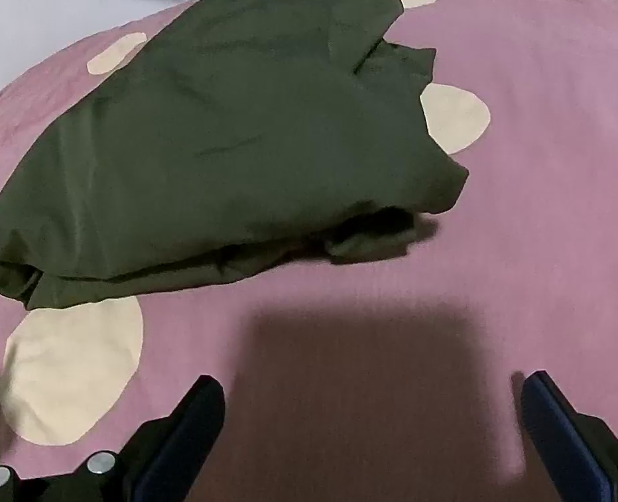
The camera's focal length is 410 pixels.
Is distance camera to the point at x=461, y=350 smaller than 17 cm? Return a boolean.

true

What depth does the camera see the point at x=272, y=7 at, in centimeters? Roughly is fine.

23 cm

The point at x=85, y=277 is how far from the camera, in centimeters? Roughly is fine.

17 cm

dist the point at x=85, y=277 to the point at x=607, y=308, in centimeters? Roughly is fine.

22 cm

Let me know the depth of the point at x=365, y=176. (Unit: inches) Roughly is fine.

5 in

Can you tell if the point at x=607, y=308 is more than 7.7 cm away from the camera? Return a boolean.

true

